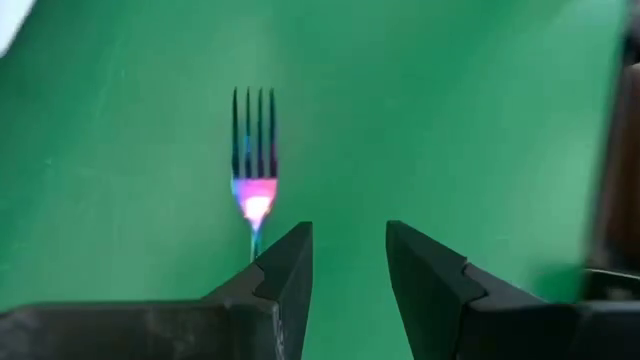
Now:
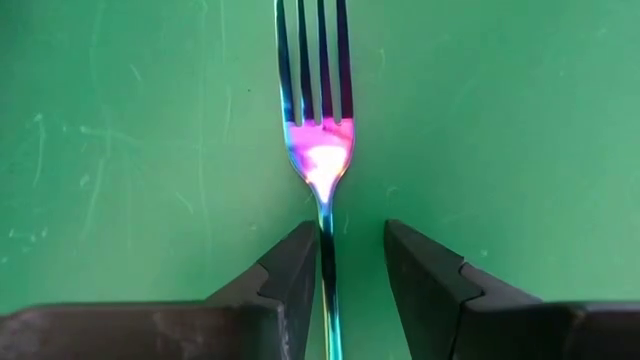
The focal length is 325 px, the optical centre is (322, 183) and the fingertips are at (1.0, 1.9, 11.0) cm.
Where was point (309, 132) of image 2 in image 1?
[247, 183]
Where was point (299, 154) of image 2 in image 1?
[240, 195]
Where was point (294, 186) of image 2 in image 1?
[232, 219]
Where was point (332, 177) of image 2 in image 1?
[261, 214]
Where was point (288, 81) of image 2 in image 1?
[236, 147]
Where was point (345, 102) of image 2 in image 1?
[269, 168]
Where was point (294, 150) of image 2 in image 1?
[237, 192]
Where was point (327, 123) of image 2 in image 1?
[259, 179]
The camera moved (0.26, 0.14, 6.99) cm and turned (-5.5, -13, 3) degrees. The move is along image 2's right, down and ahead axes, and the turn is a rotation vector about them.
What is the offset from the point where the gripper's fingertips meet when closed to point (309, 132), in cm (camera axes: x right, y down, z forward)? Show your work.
Same point in image 1: (247, 183)
Lens distortion: small
Without the rotation = (247, 183) rotated by (5.5, 13, -3) degrees = (321, 154)
Disparity in y = 154 - 132 = 22 px
Pixels from centre = 154 - 183 = -29 px
Depth = (focal length × move down - pixels from centre × move ahead) / disparity = (325 × 0.14 - (-29) × 6.99) / 22 = (45.5 - (-202.71)) / 22 = 248.21 / 22 = 11.3 cm
Right of the camera = (x - centre x) × depth / focal length = (309 - 322) × 11.3 / 325 = -0.5 cm
Down from the camera = (y - centre y) × depth / focal length = (132 - 183) × 11.3 / 325 = -1.8 cm
Offset = (right, down, depth) - fingertips = (-0.5, -1.8, 11.3) - (1.0, 1.9, 11.0) = (-1.5, -3.7, 0.3) cm
Between the fingers? no
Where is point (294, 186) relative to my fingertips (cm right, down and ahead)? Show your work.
Same point in image 1: (232, 219)
Lens distortion: small
Without the rotation = (232, 219) rotated by (5.5, 13, -3) degrees = (309, 189)
Disparity in x = 309 - 294 = 15 px
Pixels from centre = 309 - 322 = -13 px
Depth = (focal length × move right - pixels from centre × move ahead) / disparity = (325 × 0.26 - (-13) × 6.99) / 15 = (84.5 - (-90.87)) / 15 = 175.37 / 15 = 11.7 cm
Right of the camera = (x - centre x) × depth / focal length = (294 - 322) × 11.7 / 325 = -1.0 cm
Down from the camera = (y - centre y) × depth / focal length = (186 - 183) × 11.7 / 325 = 0.1 cm
Offset = (right, down, depth) - fingertips = (-1.0, 0.1, 11.7) - (1.0, 1.9, 11.0) = (-2.0, -1.8, 0.7) cm
Between the fingers? maybe
